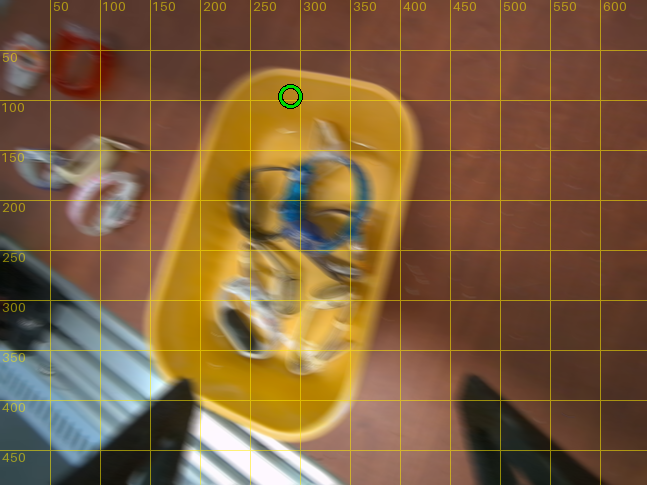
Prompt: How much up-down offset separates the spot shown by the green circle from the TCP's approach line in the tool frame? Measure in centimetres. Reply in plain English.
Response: In the gripper frame, the vertical correction needed to align with the spot shown by the green circle is 8.5 centimeters up.

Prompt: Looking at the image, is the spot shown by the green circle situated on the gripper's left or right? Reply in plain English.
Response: Relative to the gripper, the spot shown by the green circle is on the left.

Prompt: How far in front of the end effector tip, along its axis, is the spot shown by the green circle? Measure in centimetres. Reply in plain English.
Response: The fingertips would come level with the spot shown by the green circle after a forward move of 20.0 centimeters.

